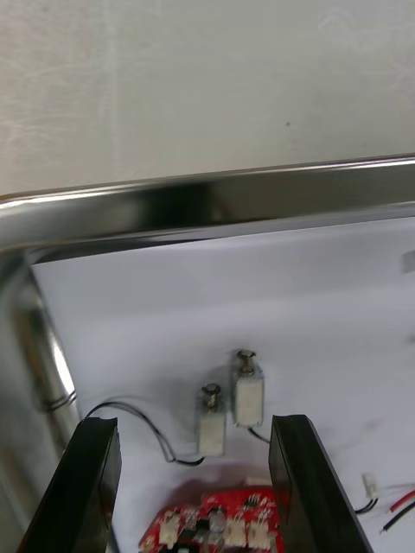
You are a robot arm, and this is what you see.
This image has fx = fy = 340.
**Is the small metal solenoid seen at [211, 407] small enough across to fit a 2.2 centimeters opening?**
Yes

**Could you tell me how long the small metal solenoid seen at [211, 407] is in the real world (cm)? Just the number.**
2.8

